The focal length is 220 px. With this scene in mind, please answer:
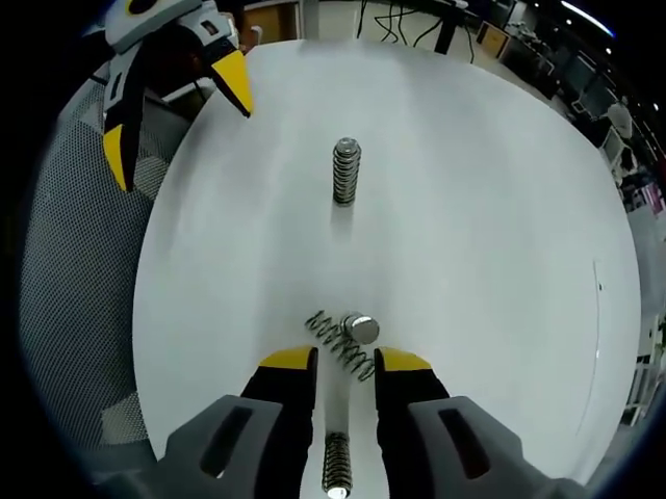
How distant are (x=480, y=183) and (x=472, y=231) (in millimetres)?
57

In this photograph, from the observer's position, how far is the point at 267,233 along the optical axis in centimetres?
15.2

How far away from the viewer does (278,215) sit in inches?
6.17

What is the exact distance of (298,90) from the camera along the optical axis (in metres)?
0.207

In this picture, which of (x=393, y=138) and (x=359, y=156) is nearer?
(x=359, y=156)

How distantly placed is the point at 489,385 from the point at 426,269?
0.112 metres

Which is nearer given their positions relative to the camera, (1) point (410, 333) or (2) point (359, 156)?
(2) point (359, 156)

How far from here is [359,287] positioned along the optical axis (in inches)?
5.64

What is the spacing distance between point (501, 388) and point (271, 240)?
0.722ft

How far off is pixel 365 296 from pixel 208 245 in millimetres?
123

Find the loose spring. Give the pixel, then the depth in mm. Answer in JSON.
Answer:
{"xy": [335, 343], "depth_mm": 132}

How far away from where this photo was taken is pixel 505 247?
15.5cm

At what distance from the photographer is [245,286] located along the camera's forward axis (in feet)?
0.461

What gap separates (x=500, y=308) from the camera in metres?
0.140

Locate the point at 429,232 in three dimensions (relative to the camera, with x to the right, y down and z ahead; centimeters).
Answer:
(6.6, -1.6, 15.6)

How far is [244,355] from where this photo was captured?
127mm

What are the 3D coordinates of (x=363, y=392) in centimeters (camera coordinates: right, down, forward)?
(1.5, 9.1, 12.3)

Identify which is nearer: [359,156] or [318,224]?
[359,156]
